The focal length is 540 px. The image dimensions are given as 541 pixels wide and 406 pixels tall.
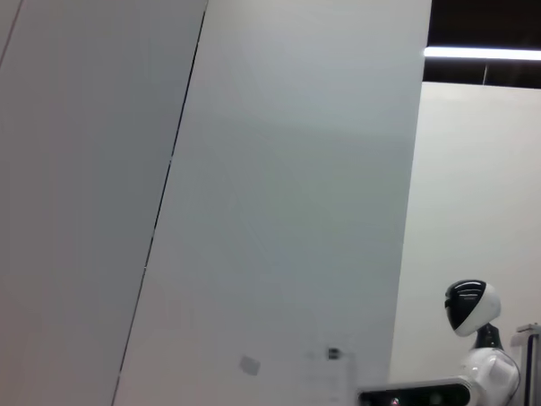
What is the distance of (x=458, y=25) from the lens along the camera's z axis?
146.26 inches

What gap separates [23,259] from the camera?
1.985 feet

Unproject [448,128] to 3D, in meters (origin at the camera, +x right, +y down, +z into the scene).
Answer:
(0.966, -0.405, 2.996)

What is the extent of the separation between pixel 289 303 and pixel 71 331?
31.1 centimetres

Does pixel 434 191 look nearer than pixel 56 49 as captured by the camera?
No

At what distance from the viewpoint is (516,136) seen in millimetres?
2939

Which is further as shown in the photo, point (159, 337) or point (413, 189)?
point (413, 189)

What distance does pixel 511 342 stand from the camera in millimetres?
2015

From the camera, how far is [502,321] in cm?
264.6

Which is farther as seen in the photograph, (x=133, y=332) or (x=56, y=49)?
(x=133, y=332)

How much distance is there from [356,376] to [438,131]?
243.8cm

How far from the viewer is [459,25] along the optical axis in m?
3.710

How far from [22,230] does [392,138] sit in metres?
0.559

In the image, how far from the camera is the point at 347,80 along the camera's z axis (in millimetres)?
924

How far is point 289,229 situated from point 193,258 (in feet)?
0.532

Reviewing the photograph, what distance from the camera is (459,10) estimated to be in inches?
140.37

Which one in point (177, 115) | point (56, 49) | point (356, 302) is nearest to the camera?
point (56, 49)

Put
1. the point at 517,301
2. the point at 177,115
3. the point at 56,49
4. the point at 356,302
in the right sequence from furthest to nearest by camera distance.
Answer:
the point at 517,301
the point at 177,115
the point at 356,302
the point at 56,49

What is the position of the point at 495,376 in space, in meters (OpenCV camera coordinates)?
(0.706, 0.546, 1.731)

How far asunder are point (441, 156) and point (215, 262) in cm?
233.6

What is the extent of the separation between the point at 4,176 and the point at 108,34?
259mm

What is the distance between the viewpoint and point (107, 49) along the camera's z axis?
72.6cm

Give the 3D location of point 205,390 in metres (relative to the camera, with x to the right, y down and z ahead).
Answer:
(-0.096, 0.278, 0.812)
